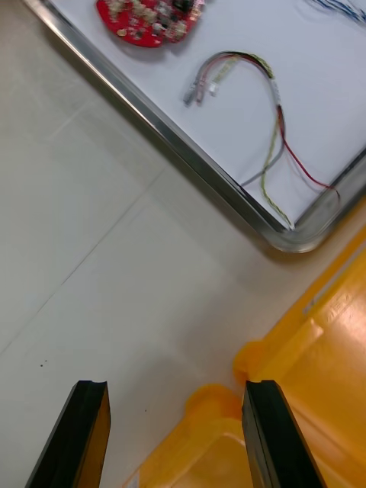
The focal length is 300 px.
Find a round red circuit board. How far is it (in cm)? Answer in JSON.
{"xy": [139, 23], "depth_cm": 26.0}
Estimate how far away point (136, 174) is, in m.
0.279
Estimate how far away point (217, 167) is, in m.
0.281
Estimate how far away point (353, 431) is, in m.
0.301
